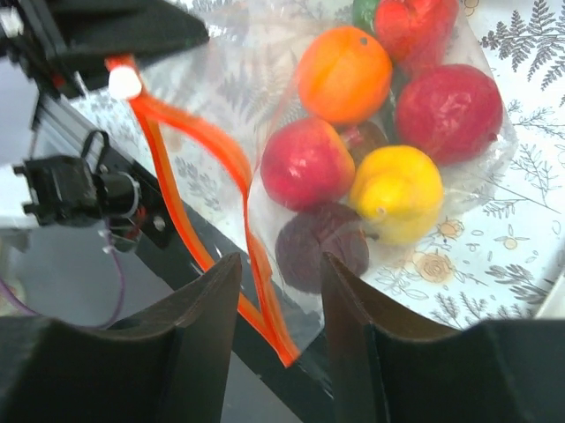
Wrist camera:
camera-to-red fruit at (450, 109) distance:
229 mm
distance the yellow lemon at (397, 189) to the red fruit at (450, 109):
64 mm
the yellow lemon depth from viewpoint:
232 mm
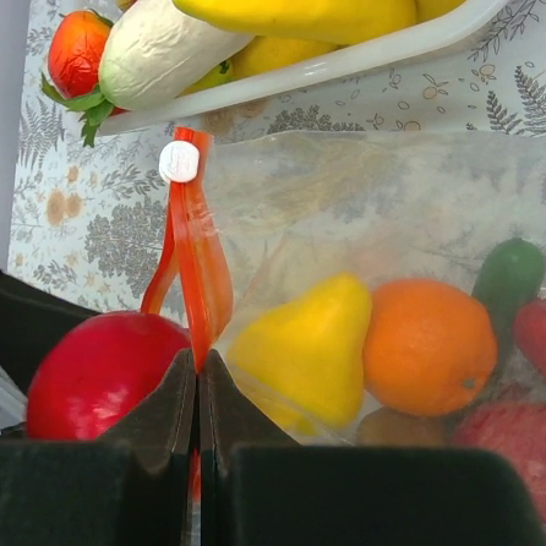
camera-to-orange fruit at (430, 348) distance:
235 mm
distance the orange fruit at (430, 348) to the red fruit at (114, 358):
161 mm
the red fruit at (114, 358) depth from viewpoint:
156 mm
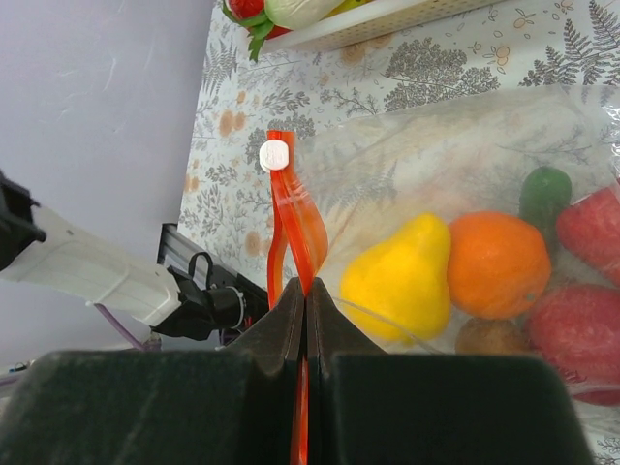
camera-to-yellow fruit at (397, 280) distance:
234 mm
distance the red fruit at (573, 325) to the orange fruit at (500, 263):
60 mm
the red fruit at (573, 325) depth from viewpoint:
236 mm
